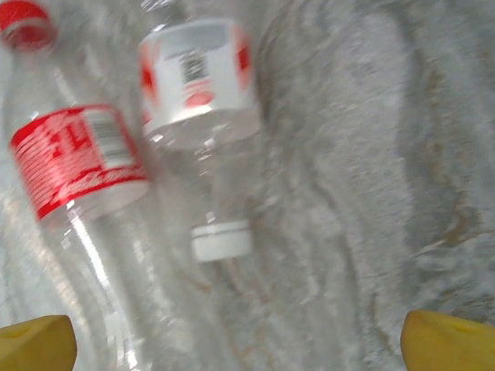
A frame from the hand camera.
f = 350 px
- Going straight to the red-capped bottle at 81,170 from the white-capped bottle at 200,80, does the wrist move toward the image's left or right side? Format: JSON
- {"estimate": "left"}
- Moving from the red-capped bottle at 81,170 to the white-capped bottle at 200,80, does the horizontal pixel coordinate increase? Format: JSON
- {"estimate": "yes"}
